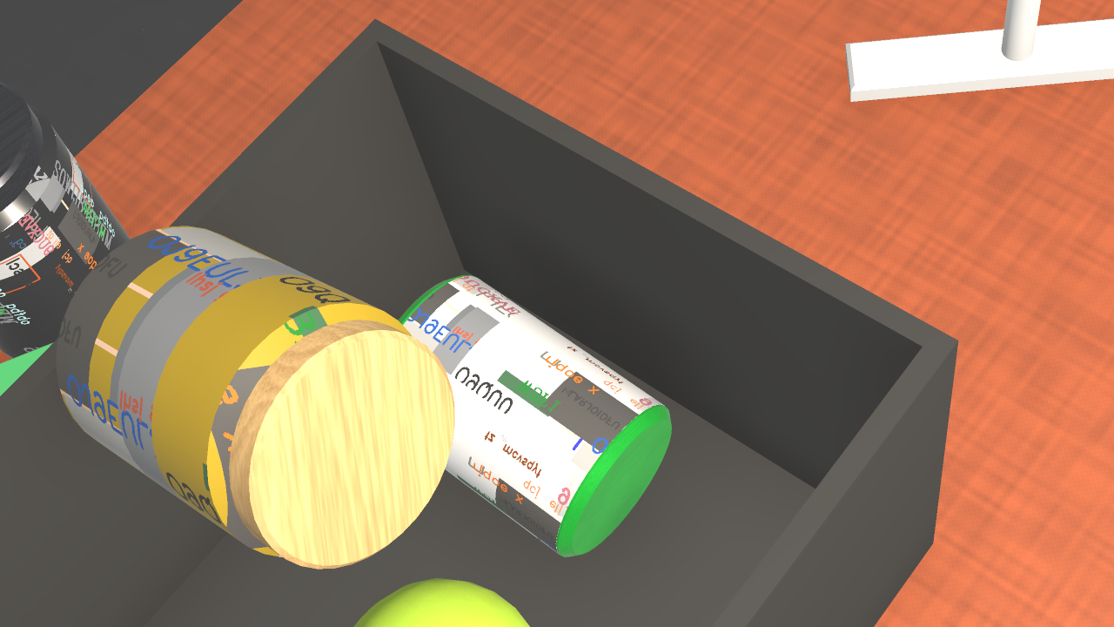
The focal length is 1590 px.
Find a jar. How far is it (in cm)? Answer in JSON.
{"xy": [257, 394], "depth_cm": 48.1}
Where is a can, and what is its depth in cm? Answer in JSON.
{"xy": [539, 417], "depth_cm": 62.3}
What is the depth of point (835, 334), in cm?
54.7
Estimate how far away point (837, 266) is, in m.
0.729
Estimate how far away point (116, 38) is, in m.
1.915
